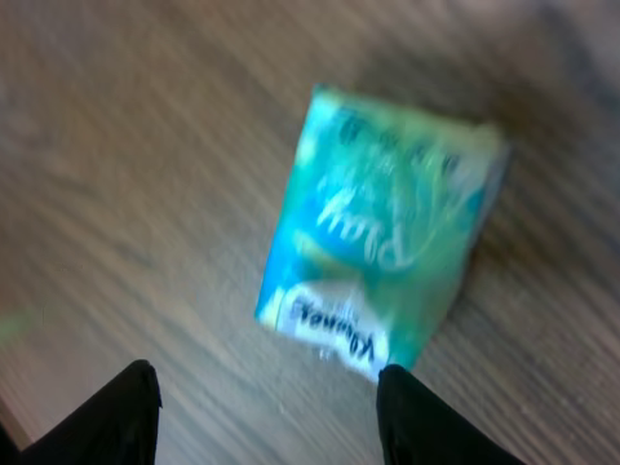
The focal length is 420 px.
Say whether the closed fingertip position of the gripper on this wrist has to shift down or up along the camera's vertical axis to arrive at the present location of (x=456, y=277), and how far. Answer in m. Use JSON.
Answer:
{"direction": "up", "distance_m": 0.023}

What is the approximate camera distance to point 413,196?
0.103 meters

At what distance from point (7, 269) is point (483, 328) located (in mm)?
250

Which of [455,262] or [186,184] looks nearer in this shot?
[455,262]

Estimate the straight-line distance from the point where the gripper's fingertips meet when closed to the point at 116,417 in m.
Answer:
0.036

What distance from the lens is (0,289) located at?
0.239 m

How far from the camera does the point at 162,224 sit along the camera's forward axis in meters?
0.175

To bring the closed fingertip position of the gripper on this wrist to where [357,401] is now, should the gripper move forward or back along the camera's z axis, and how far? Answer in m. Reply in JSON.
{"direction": "forward", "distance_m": 0.060}

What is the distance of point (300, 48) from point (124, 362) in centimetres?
16.9

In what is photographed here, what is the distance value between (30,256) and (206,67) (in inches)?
6.06

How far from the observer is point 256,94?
0.474 feet

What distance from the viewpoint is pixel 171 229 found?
0.568ft

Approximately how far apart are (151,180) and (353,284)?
10.4 centimetres

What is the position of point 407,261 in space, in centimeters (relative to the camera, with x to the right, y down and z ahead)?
(2.4, 0.7, 10.7)

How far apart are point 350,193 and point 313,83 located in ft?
0.157

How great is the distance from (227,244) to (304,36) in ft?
0.261

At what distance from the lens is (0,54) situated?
7.66 inches

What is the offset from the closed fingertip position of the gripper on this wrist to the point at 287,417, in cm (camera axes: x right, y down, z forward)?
(-0.2, 4.1, 7.5)

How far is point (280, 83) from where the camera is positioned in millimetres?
140

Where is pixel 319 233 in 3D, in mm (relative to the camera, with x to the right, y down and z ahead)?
(2, 0, 114)

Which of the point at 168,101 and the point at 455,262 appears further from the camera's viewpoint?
the point at 168,101

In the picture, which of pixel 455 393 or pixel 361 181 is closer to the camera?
pixel 361 181

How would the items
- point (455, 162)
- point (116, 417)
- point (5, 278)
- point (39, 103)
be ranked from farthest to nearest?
point (5, 278) > point (39, 103) > point (455, 162) > point (116, 417)

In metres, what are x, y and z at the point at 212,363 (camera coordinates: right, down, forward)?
(-0.043, 0.057, 0.180)

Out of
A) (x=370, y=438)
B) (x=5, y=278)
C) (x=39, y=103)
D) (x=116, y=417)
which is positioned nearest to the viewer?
(x=116, y=417)

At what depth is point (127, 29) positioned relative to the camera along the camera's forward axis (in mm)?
161

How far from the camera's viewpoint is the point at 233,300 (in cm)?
16.8
